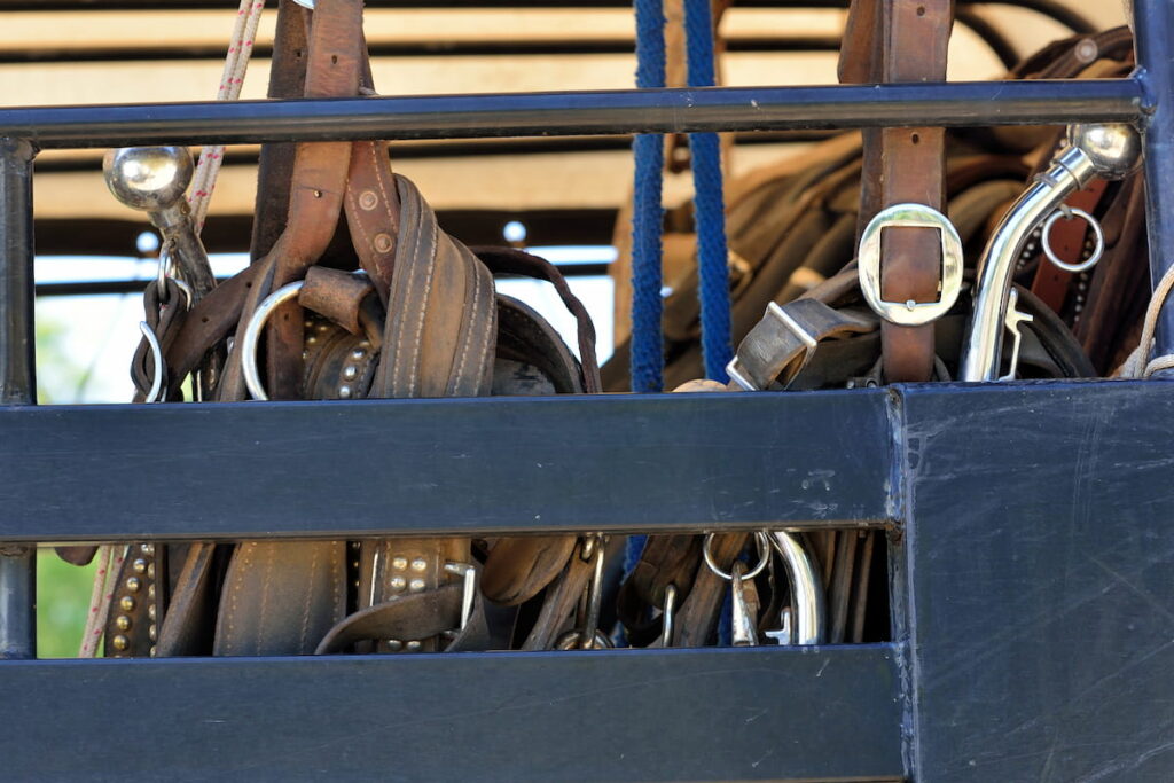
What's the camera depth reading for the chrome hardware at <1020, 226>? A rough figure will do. 1.5 metres.
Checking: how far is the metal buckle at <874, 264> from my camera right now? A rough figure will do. 1.5 metres.
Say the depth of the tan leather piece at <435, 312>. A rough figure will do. 1.5 metres.
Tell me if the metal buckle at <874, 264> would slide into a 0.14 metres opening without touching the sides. Yes.
